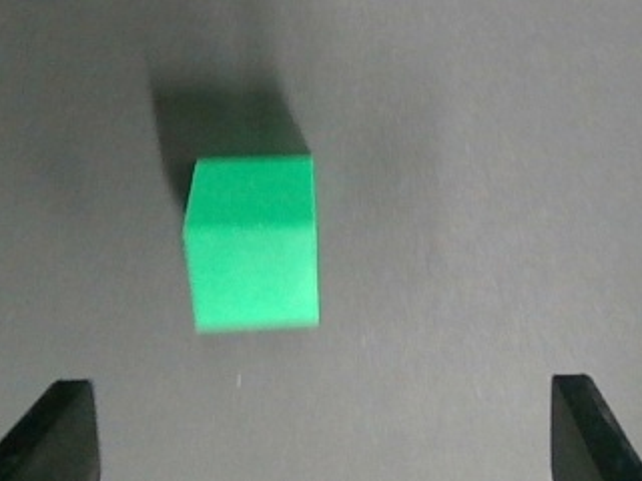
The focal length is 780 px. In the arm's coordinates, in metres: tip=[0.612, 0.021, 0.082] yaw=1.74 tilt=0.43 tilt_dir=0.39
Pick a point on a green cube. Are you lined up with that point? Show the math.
Green cube: pixel (251, 207)
Where the gripper would land: (315, 263)
Gap right in the image ≈ -0.016 m
Gap up in the image ≈ 0.014 m
Image right, in the arm's axes = (cos(yaw), sin(yaw)) = (cos(1.74), sin(1.74)) = (-0.168, 0.986)
Image up, in the arm's axes = (-sin(yaw), cos(yaw)) = (-0.986, -0.168)
Move = gap right × image right + gap up × image up = -0.016 × (-0.168, 0.986) + 0.014 × (-0.986, -0.168) = (-0.011, -0.018) m
New position = tip + move = (0.612, 0.021) + (-0.011, -0.018) = (0.601, 0.003) m
Distance to move = √((-0.011)² + (-0.018)²) = 0.021 m
Lined up (within 0.02 m)? 0.021 ≥ 0.02, so no
